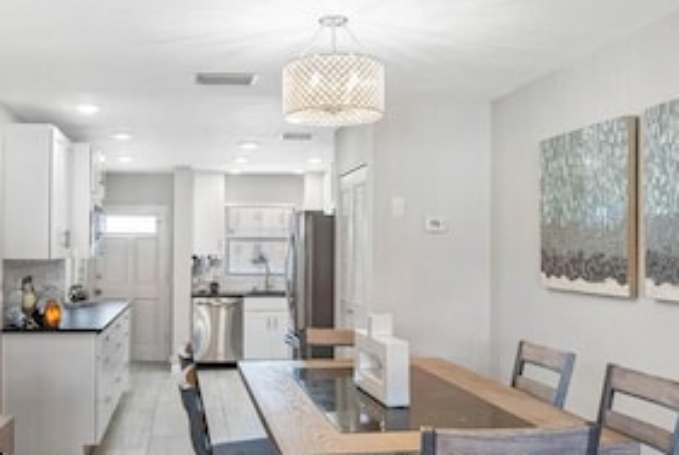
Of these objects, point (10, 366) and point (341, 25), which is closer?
point (341, 25)

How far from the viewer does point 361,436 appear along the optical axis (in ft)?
7.29

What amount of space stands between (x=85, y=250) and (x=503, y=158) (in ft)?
11.6

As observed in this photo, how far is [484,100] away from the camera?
5.02 m

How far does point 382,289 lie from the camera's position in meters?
5.00

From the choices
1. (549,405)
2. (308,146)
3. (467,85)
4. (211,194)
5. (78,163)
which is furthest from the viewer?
(211,194)

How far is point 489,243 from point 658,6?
215 centimetres

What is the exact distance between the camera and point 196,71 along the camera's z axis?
4087mm

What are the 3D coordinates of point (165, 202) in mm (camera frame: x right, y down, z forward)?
(-2154, -305, 9117)

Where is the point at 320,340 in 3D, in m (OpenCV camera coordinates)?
(-0.11, 0.58, 3.84)

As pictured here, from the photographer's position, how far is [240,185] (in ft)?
31.3

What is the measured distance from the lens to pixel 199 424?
218 cm

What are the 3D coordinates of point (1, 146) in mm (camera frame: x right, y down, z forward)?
(-2283, -543, 4899)

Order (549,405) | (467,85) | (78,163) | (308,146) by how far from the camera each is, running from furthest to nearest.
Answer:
(308,146) > (78,163) > (467,85) > (549,405)

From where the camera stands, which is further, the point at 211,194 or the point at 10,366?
the point at 211,194

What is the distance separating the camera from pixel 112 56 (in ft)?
12.3

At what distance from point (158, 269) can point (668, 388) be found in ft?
24.2

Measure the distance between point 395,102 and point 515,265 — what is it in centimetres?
128

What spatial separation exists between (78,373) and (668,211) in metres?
3.56

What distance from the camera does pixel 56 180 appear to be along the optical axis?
17.0 ft

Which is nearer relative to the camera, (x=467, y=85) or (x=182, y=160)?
(x=467, y=85)

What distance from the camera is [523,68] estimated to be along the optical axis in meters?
4.20

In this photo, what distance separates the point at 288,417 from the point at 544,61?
247cm
